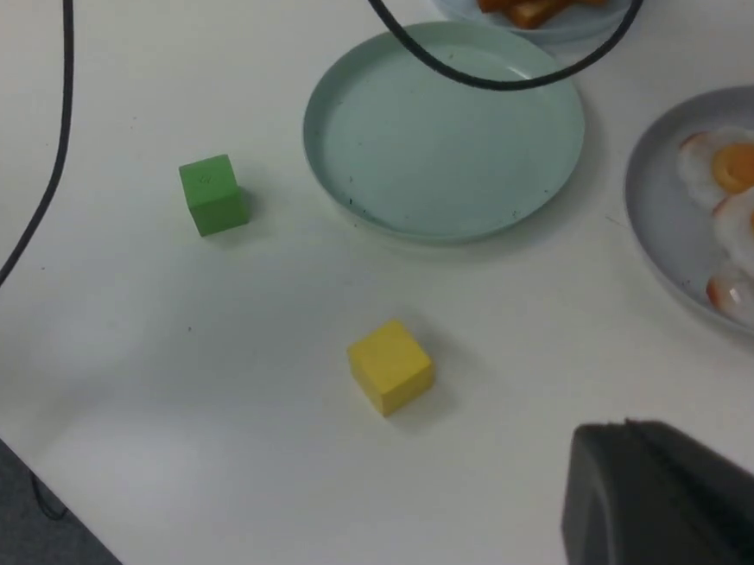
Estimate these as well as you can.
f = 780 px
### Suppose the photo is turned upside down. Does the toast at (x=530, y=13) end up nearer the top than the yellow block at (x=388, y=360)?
No.

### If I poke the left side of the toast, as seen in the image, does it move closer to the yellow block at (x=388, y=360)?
No.

